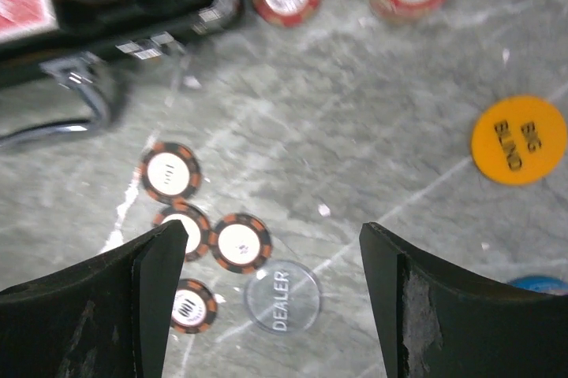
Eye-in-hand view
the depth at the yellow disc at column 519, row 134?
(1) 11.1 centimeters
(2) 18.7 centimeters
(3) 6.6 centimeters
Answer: 2
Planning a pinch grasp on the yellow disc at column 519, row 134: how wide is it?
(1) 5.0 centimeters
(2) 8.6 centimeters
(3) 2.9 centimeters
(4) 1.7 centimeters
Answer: 1
